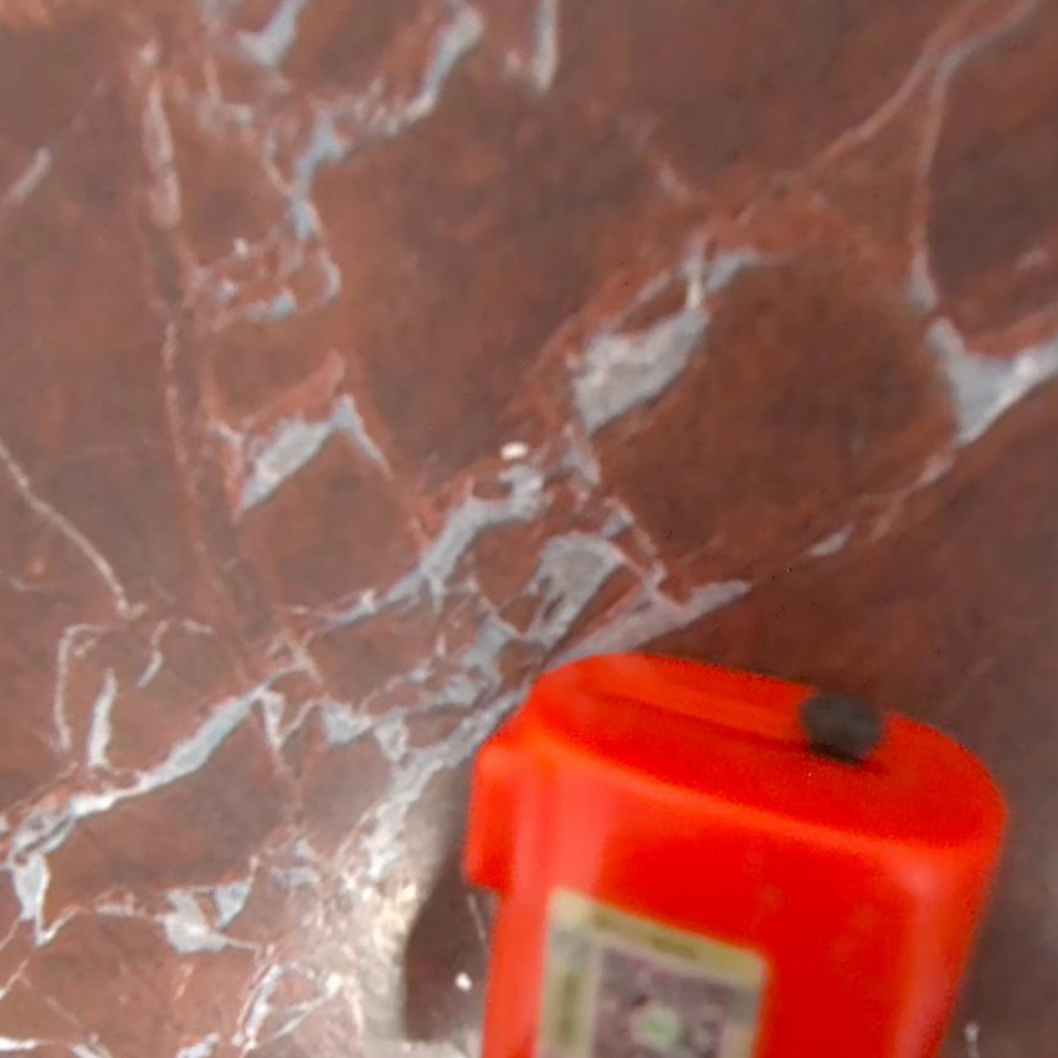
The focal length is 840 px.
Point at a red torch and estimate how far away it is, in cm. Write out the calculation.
Pixel: (729, 887)
Edges: (485, 1022), (944, 1035)
Size in pixels = sqrt((944 - 485)**2 + (1035 - 1022)**2) = 459 px
Real size ~ 3.3 cm
Distance = focal length * real size / size in pixels = 840 * 3.3 / 459 = 6.0 cm
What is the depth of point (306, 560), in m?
0.086
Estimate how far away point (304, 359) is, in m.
0.079
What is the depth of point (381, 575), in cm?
8.5
